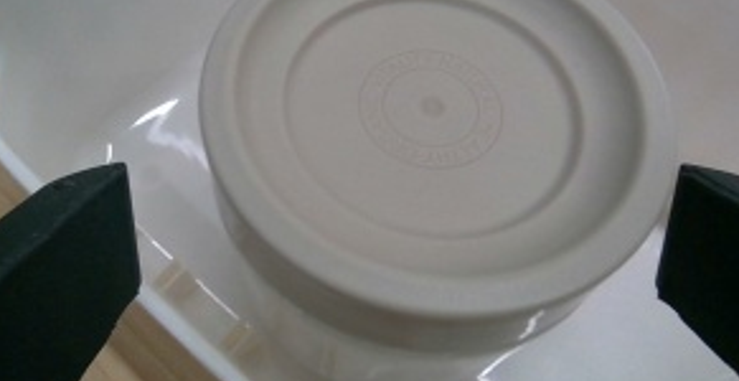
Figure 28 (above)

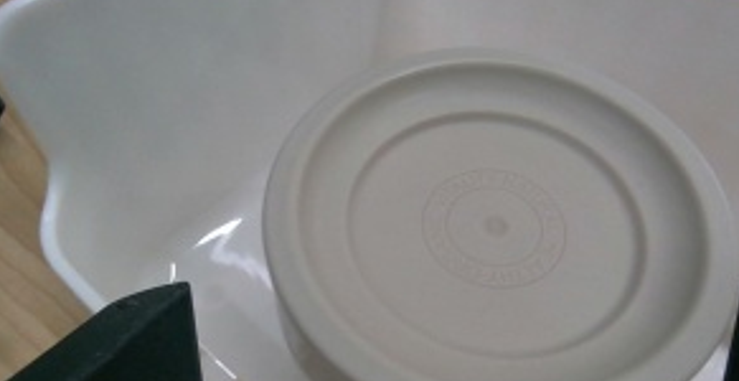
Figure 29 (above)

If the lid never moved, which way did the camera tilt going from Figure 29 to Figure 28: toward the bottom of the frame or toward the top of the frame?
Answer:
toward the bottom of the frame
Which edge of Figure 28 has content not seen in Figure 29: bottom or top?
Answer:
bottom
